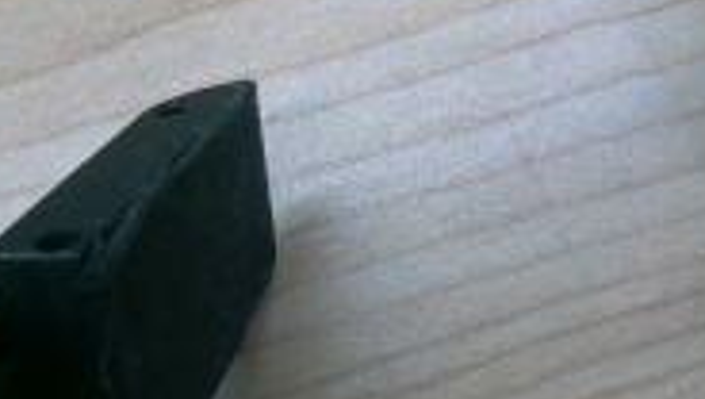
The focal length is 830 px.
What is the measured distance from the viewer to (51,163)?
0.12 meters

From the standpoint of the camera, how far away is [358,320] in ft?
0.34

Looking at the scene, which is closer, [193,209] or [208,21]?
[193,209]

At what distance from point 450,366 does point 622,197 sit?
30 mm

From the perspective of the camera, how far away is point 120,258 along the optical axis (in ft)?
0.23

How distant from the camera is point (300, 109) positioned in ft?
0.37

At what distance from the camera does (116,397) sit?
72 mm

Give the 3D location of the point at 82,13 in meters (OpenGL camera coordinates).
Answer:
(-0.037, 0.026, -0.126)

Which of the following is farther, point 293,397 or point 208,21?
point 208,21

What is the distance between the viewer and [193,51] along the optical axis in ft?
0.39

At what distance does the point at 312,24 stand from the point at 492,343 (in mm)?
51

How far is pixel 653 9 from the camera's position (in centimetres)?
11.0

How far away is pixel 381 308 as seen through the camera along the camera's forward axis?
4.02 inches

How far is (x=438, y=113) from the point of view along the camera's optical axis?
0.11m

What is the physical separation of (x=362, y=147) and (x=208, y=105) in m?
0.03

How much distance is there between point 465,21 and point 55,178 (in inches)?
2.25

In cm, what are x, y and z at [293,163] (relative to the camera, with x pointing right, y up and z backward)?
(-0.7, 0.5, -11.1)

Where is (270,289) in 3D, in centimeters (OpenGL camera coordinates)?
(-0.9, -1.1, -10.5)

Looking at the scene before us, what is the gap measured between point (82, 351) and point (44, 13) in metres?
0.07
